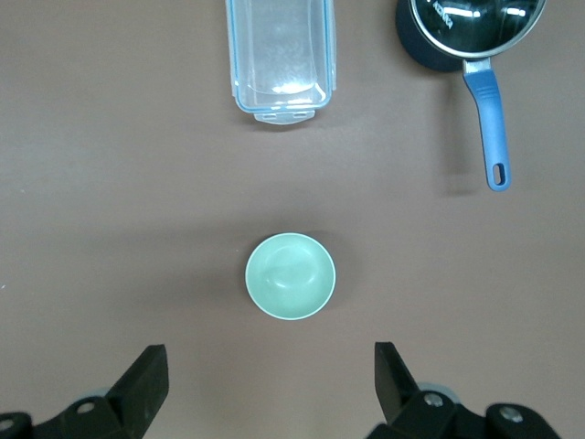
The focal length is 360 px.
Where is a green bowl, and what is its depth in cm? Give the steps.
Position in the image: (290, 274)
Edges: (245, 276), (335, 276)
Size in the image = 335 − 245 = 90 px
Real size ≈ 13.8 cm
Distance from the camera = focal length × real size / size in the image = 360 × 13.8 / 90 = 55.2 cm
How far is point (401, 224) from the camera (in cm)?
56.8
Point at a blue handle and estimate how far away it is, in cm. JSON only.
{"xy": [489, 119], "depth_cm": 45.1}
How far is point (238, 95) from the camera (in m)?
0.48
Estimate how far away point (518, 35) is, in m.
0.45
